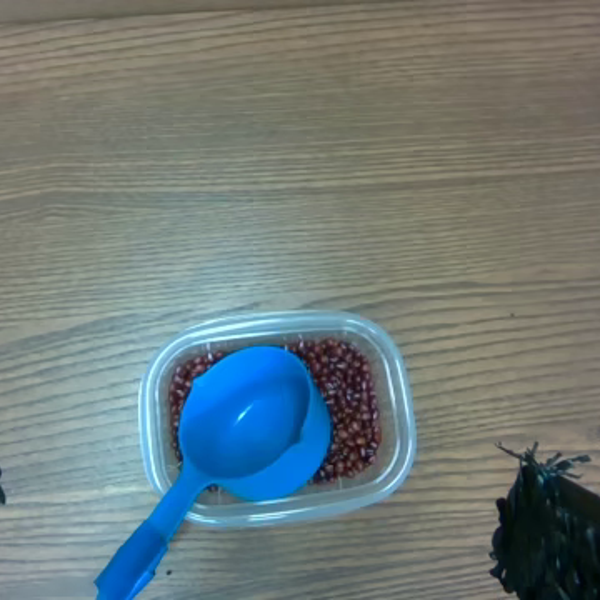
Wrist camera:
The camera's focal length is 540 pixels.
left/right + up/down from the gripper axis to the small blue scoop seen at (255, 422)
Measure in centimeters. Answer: It's 0.3 cm right and 10.8 cm down in the gripper's frame.
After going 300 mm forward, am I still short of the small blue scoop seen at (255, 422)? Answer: no
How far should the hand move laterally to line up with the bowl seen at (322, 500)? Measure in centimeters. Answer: 4.1 cm right.
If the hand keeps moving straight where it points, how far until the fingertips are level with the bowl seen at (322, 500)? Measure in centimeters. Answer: Looks like 16.1 cm.
